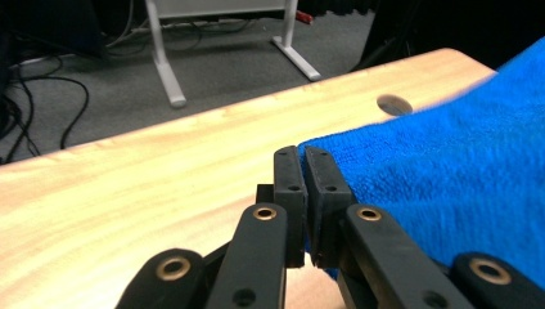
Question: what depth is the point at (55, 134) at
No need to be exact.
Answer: about 108 cm

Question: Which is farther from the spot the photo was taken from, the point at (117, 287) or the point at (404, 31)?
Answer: the point at (404, 31)

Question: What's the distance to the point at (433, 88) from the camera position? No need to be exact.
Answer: about 42 cm

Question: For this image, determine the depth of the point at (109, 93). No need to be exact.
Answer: about 128 cm

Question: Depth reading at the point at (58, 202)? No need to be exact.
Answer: about 23 cm

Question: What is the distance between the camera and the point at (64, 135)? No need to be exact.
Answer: about 108 cm

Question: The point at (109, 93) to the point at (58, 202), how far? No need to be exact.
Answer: about 124 cm

